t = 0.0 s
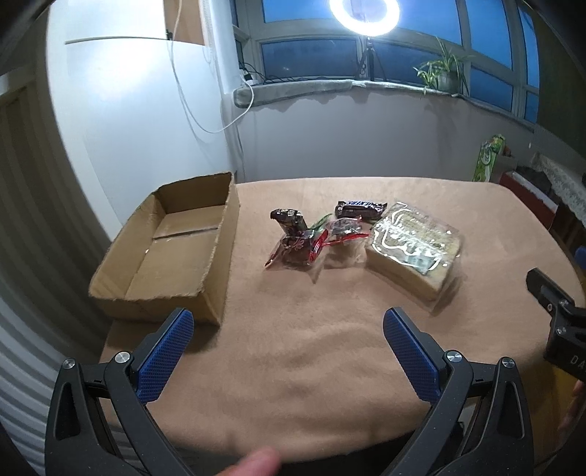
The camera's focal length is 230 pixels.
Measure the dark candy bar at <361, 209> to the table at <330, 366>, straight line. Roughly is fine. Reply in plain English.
As the crow flies, the dark candy bar at <361, 209> to the table at <330, 366> is 24 cm.

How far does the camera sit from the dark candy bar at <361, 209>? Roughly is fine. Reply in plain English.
The distance from the camera to the dark candy bar at <361, 209> comes out to 34 cm.

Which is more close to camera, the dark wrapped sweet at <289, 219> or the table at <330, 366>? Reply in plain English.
Between the dark wrapped sweet at <289, 219> and the table at <330, 366>, the one closer to the camera is the table.

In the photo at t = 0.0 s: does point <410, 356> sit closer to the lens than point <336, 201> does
yes

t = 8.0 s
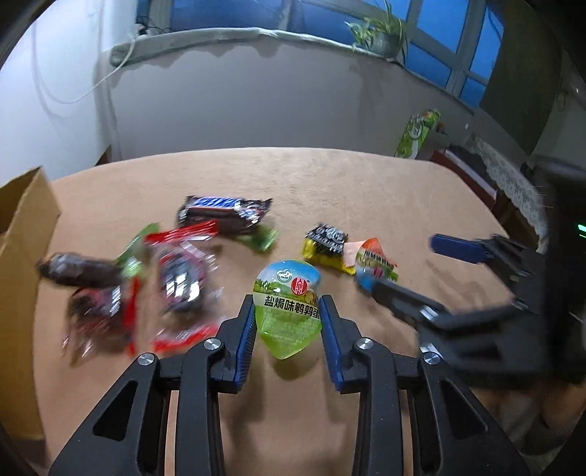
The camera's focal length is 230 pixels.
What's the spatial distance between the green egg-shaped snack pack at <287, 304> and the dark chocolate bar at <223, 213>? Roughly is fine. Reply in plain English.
From the green egg-shaped snack pack at <287, 304> to the dark chocolate bar at <223, 213> it is 9 cm.

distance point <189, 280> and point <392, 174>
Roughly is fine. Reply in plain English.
The Euclidean distance from point <189, 280> to point <392, 174> measures 31 cm.

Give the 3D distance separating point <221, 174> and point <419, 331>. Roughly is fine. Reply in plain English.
The estimated distance from point <419, 331> to point <221, 174> is 23 cm.

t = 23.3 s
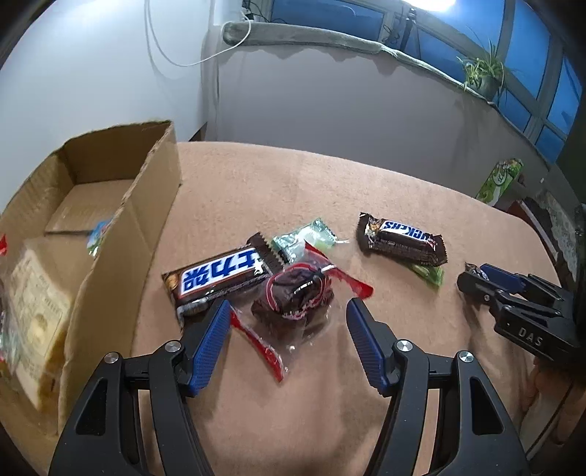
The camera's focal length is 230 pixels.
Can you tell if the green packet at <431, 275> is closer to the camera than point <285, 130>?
yes

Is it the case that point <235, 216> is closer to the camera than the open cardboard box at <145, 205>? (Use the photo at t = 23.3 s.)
no

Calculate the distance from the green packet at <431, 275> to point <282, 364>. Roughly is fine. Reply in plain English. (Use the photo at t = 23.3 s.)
The distance from the green packet at <431, 275> to point <282, 364> is 14 cm.

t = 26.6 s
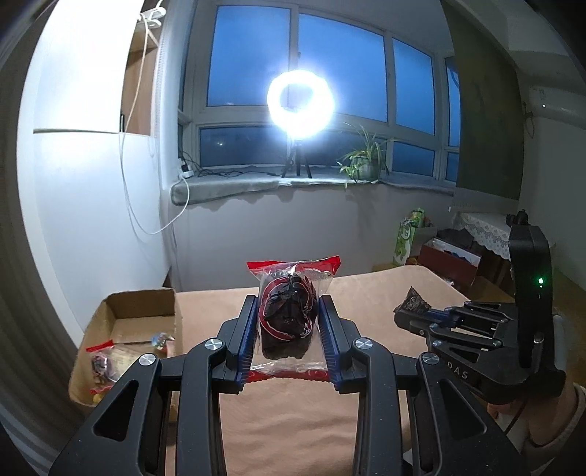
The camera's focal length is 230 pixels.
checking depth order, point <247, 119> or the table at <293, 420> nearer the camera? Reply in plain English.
Measured from the camera, the closer of point <247, 119> and the table at <293, 420> is the table at <293, 420>.

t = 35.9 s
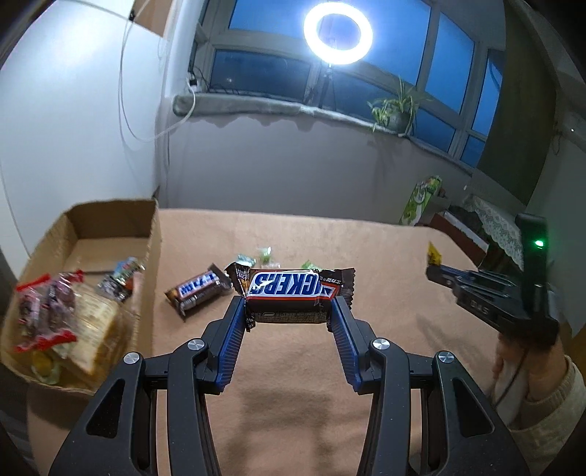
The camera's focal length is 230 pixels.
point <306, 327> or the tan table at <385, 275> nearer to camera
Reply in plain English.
Of the tan table at <385, 275> and point <306, 327>, the one nearer the lens is point <306, 327>.

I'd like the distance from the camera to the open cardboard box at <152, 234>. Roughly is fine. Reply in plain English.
The open cardboard box at <152, 234> appears at a camera distance of 21 cm.

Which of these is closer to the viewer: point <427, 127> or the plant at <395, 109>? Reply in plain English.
Point <427, 127> and the plant at <395, 109> differ in depth, and the closer of them is the plant at <395, 109>.

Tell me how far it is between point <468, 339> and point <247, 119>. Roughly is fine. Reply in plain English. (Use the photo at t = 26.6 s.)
The 3D distance between point <468, 339> and point <247, 119> comes to 162 cm.

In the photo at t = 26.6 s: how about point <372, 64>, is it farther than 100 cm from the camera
yes

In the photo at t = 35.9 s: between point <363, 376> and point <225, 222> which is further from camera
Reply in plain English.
Ranking point <363, 376> and point <225, 222> by depth, the farther comes out as point <225, 222>.

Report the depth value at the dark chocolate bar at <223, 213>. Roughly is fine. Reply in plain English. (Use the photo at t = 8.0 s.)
The range from the camera to the dark chocolate bar at <223, 213> is 17 cm.

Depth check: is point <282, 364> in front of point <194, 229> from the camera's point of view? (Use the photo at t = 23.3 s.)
yes

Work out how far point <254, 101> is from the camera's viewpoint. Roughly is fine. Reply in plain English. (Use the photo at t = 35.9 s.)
The range from the camera to point <254, 101> is 61 cm.

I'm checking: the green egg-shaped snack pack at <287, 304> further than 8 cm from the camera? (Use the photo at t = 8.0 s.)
yes

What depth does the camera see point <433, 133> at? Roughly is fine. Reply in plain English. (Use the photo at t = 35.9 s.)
Point <433, 133> is at a depth of 161 cm.

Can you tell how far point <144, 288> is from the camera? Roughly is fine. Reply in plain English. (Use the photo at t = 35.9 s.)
The distance between the lens and point <144, 288> is 17 cm.

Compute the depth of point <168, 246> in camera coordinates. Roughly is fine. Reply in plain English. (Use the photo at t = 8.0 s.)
The estimated depth of point <168, 246> from the camera is 13 cm.

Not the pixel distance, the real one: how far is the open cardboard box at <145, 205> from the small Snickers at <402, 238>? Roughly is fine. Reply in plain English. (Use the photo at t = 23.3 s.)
The direct distance between the open cardboard box at <145, 205> and the small Snickers at <402, 238> works out to 19 cm.

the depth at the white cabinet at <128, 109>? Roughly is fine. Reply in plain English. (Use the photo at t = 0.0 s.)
The depth at the white cabinet at <128, 109> is 26 cm.

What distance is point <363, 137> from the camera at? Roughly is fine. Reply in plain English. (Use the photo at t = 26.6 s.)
Point <363, 137> appears at a camera distance of 165 cm.

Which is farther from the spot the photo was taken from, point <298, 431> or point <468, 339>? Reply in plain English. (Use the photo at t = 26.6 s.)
Measured from the camera, the farther of point <298, 431> and point <468, 339> is point <298, 431>.

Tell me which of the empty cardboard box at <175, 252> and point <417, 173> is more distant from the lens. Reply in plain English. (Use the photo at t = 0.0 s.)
Of the empty cardboard box at <175, 252> and point <417, 173>, the more distant from the viewpoint is point <417, 173>.

